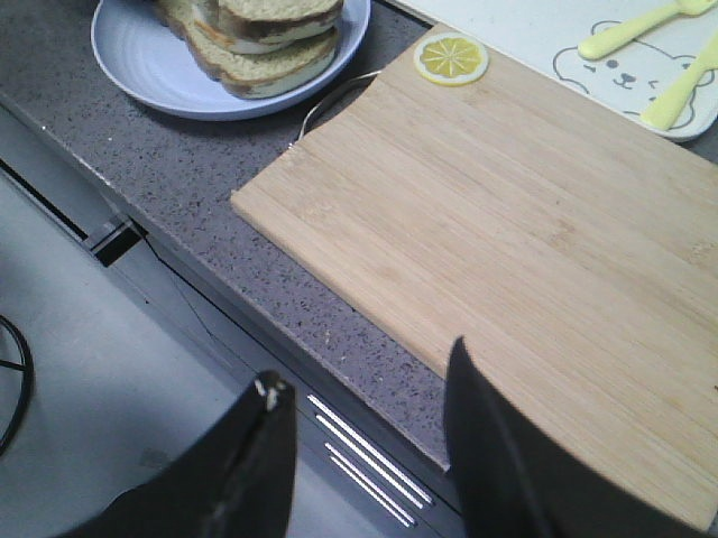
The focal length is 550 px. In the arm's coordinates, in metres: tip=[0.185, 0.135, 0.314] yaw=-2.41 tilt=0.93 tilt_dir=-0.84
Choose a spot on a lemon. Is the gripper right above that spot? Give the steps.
Lemon: at (450, 58)
Going straight down, the gripper lands at: (371, 524)
Gap right in the image ≈ 0.069 m
Gap up in the image ≈ 0.327 m
Image right, in the arm's axes = (cos(yaw), sin(yaw)) = (cos(-2.41), sin(-2.41)) = (-0.744, -0.668)
Image up, in the arm's axes = (-sin(yaw), cos(yaw)) = (0.668, -0.744)
Move = gap right × image right + gap up × image up = 0.069 × (-0.744, -0.668) + 0.327 × (0.668, -0.744) = (0.167, -0.289) m
Goal = tip + move = (0.185, 0.135) + (0.167, -0.289) = (0.352, -0.154) m
Length of the move = √(0.167² + (-0.289)²) = 0.334 m
Lined up (within 0.02 m)? 0.334 ≥ 0.02, so no
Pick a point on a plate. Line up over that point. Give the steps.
Plate: at (140, 55)
Going straight down, the gripper lands at: (371, 524)
Gap right in the image ≈ -0.184 m
Gap up in the image ≈ 0.355 m
Image right, in the arm's axes = (cos(yaw), sin(yaw)) = (cos(-2.41), sin(-2.41)) = (-0.744, -0.668)
Image up, in the arm's axes = (-sin(yaw), cos(yaw)) = (0.668, -0.744)
Move = gap right × image right + gap up × image up = -0.184 × (-0.744, -0.668) + 0.355 × (0.668, -0.744) = (0.374, -0.141) m
Goal = tip + move = (0.185, 0.135) + (0.374, -0.141) = (0.559, -0.006) m
Length of the move = √(0.374² + (-0.141)²) = 0.400 m
Lined up before moving (within 0.02 m)? 0.400 ≥ 0.02, so no
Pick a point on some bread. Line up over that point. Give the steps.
Bread: at (248, 75)
Going straight down, the gripper lands at: (371, 524)
Gap right in the image ≈ -0.088 m
Gap up in the image ≈ 0.315 m
Image right, in the arm's axes = (cos(yaw), sin(yaw)) = (cos(-2.41), sin(-2.41)) = (-0.744, -0.668)
Image up, in the arm's axes = (-sin(yaw), cos(yaw)) = (0.668, -0.744)
Move = gap right × image right + gap up × image up = -0.088 × (-0.744, -0.668) + 0.315 × (0.668, -0.744) = (0.276, -0.176) m
Goal = tip + move = (0.185, 0.135) + (0.276, -0.176) = (0.461, -0.041) m
Length of the move = √(0.276² + (-0.176)²) = 0.327 m
Lined up before moving (within 0.02 m)? 0.327 ≥ 0.02, so no
